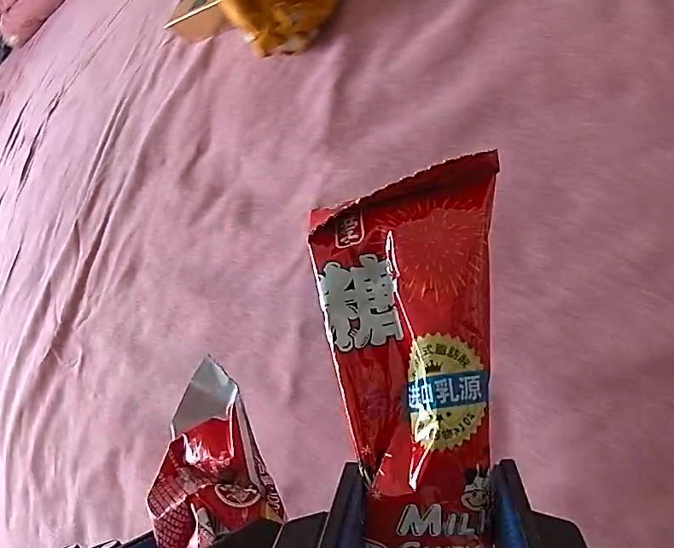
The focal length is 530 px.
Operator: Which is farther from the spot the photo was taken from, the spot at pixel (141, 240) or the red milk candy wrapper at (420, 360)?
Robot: Farther: the spot at pixel (141, 240)
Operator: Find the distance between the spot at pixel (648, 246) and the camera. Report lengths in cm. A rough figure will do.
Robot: 19 cm or so.
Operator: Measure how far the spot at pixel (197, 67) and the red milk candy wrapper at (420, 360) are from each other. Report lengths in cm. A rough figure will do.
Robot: Around 44 cm, point to point.
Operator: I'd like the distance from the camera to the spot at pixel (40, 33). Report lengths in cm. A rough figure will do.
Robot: 130 cm from the camera.
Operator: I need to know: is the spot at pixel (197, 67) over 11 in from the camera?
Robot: Yes.
